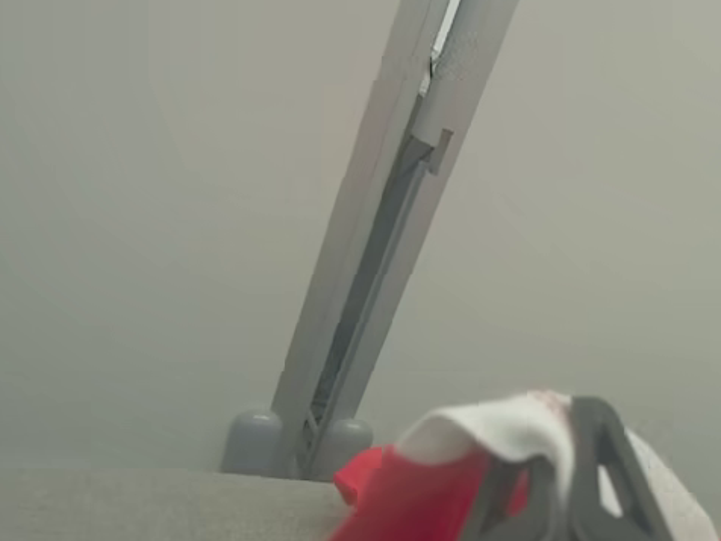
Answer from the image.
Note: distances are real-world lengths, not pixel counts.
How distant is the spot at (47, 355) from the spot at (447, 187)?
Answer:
approximately 12.0 inches
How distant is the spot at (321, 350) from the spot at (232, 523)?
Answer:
approximately 12.1 inches
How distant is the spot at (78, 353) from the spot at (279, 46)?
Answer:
approximately 10.2 inches
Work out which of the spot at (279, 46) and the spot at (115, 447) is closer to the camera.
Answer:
the spot at (279, 46)
